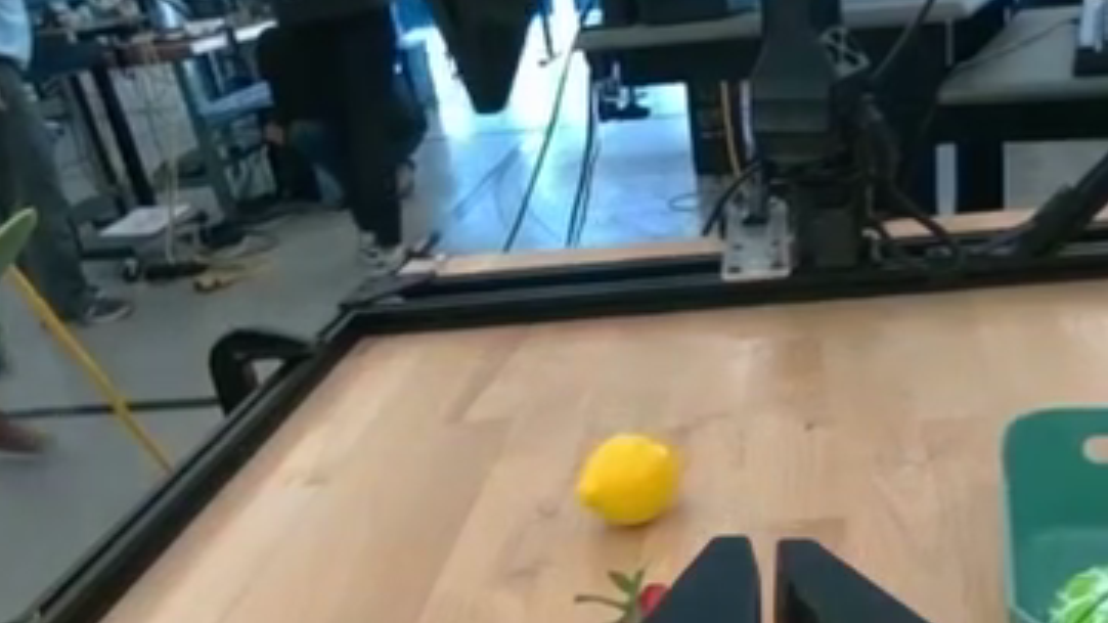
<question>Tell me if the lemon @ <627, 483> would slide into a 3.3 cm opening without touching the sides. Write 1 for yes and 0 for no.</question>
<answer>0</answer>
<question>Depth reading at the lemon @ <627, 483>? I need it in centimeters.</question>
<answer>Somewhere near 46 cm.</answer>
